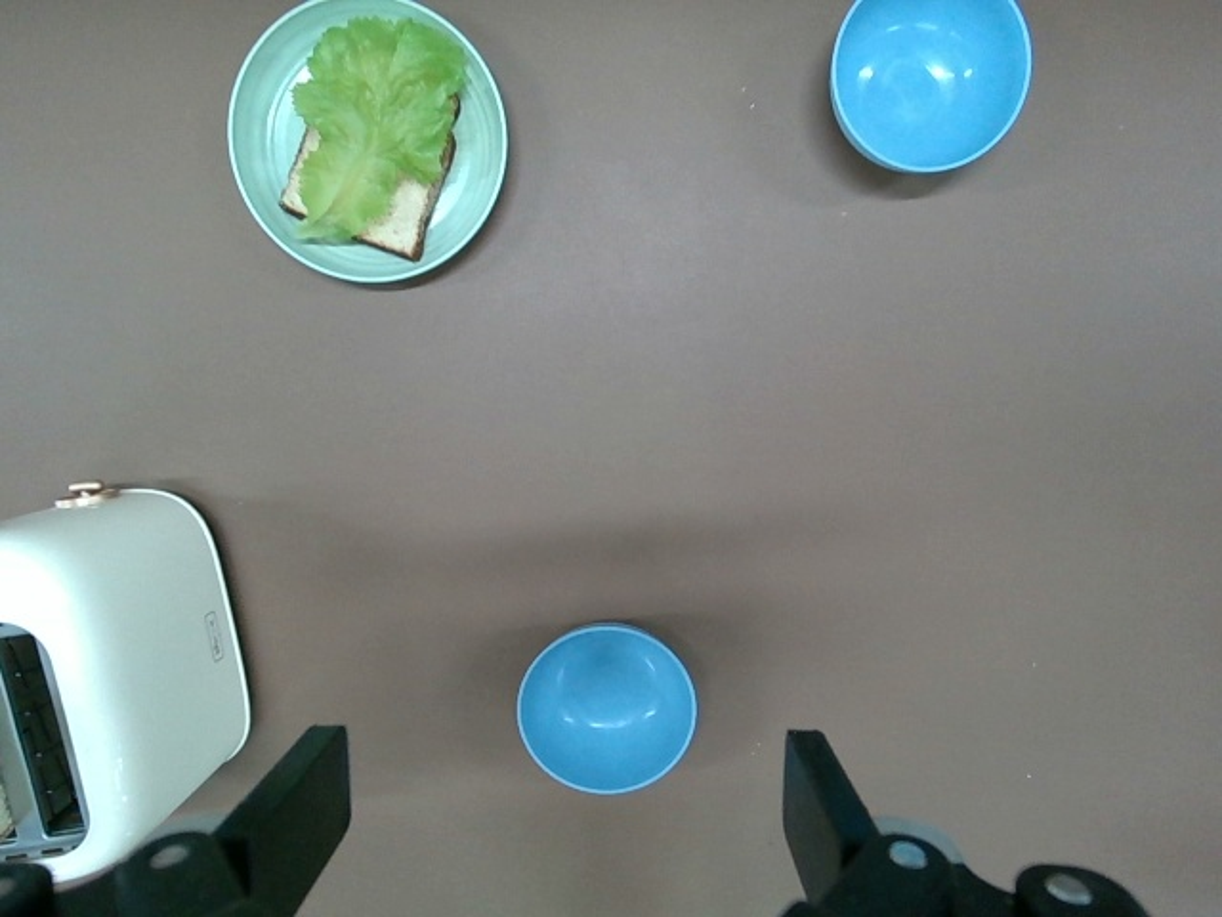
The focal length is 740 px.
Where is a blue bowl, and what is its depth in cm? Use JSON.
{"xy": [930, 75], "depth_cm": 53.4}
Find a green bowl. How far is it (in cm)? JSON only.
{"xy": [264, 125], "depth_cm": 53.5}
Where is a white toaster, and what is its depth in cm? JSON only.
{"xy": [125, 702], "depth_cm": 45.3}
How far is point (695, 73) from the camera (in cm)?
54.1
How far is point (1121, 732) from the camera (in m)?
0.610
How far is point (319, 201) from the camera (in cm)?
52.0
